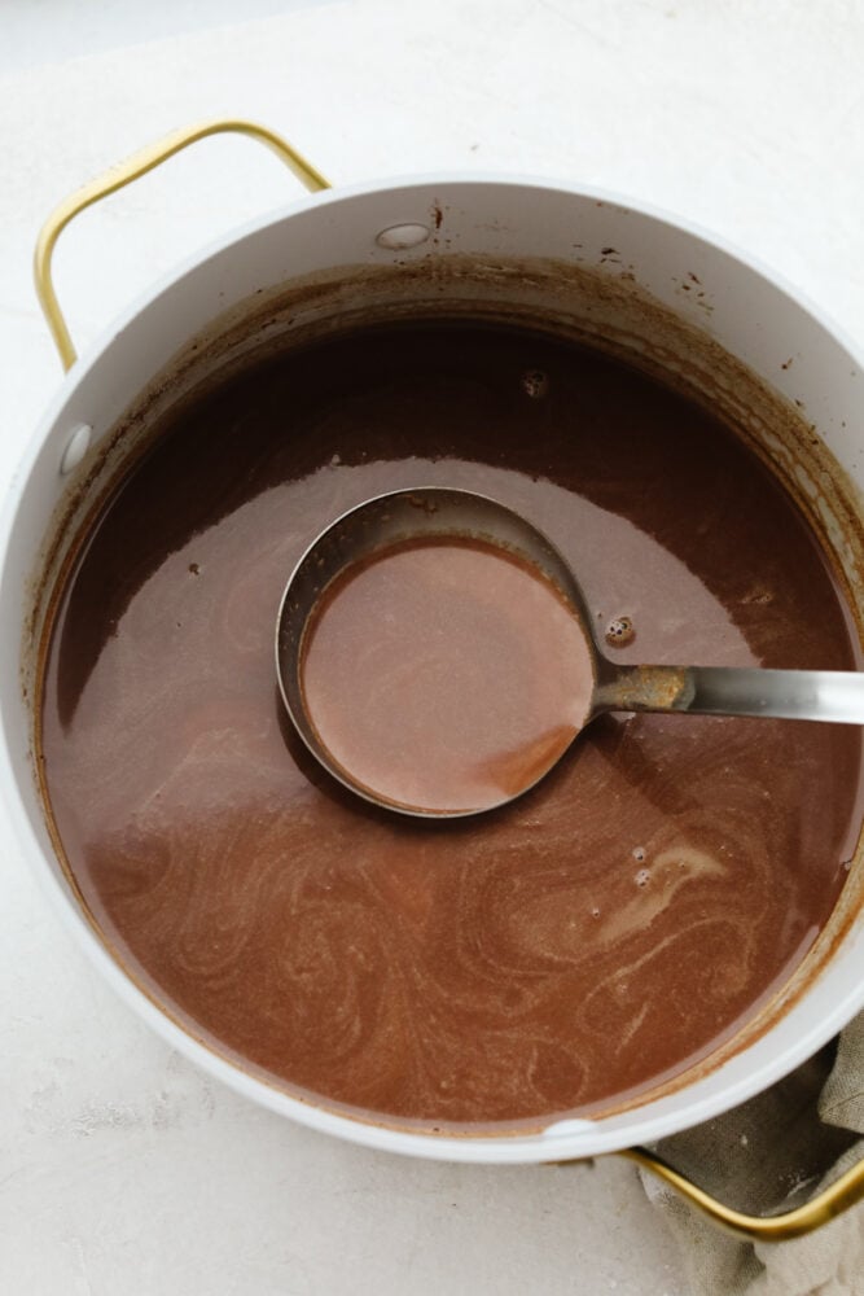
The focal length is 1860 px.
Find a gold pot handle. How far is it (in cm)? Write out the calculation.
Location: (135, 174)
Opposite edges: (34, 272), (264, 127)
Apparent span = √((264 - 34)² + (272 - 127)²) = 272 px
Actual span ≈ 8.0 cm
Distance = focal length · actual span / apparent span = 1860 · 8.0 / 272 = 54.7 cm
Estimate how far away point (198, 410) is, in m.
0.649
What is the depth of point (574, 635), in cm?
63.6
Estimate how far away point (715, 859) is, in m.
0.622
